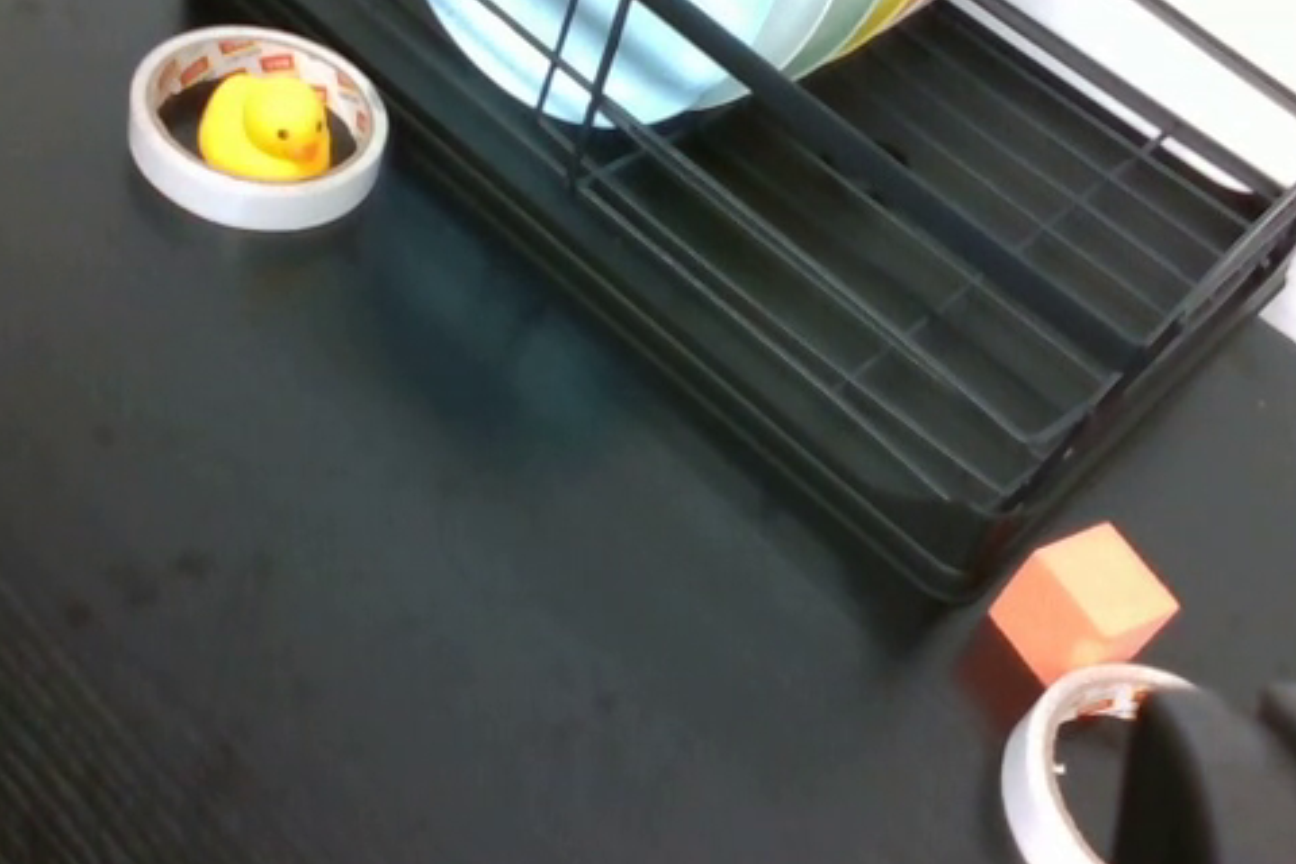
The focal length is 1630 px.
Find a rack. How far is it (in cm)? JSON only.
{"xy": [822, 225], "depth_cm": 65.6}
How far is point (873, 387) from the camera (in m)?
0.604
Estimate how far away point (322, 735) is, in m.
0.458
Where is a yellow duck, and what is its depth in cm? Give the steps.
Location: (263, 122)
Edges: (201, 124), (328, 132)
Apparent span = √((328 - 201)² + (132 - 124)²) = 127 px
True span ≈ 4.5 cm
Depth = focal length × true span / apparent span = 1630 × 4.5 / 127 = 57.8 cm
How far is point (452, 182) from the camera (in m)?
0.618
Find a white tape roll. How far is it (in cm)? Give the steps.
Location: (203, 55)
Edges: (130, 129), (387, 129)
Apparent span = 387 - 130 = 257 px
True span ≈ 9.1 cm
Depth = focal length × true span / apparent span = 1630 × 9.1 / 257 = 57.7 cm
